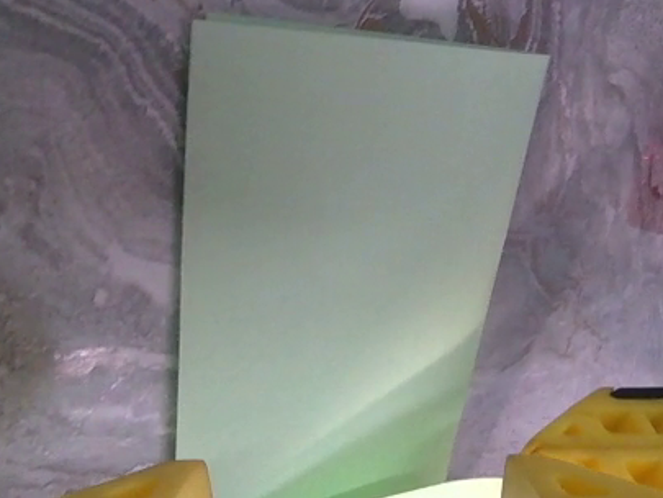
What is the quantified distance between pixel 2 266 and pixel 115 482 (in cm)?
3.2

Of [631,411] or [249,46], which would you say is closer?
[249,46]

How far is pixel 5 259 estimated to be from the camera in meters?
0.086

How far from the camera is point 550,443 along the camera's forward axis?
0.532 ft

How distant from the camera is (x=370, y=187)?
0.134m

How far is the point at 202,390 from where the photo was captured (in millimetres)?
120

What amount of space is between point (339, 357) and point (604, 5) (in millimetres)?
137

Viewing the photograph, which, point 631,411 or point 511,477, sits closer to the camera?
point 511,477

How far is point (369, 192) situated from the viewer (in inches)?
5.26

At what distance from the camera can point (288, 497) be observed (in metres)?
0.151

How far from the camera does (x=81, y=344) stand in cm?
9.9

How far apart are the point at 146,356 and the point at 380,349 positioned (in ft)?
0.213

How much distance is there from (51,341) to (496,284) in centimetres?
14.2

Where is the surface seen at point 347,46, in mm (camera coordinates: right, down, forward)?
(3, -37, 116)

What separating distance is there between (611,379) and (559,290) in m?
0.146

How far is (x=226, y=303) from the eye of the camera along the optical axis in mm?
117

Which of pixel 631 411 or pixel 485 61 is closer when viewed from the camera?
pixel 485 61

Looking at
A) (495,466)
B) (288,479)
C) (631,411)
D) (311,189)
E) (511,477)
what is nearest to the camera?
(511,477)

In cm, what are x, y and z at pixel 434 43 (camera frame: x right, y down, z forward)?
(2.2, -4.3, 13.5)

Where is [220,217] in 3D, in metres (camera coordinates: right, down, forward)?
(-0.019, -0.005, 0.109)

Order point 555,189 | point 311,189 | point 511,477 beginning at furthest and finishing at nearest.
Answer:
1. point 555,189
2. point 311,189
3. point 511,477

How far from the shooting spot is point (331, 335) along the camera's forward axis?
0.463 feet

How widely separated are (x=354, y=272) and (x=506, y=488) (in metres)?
0.060
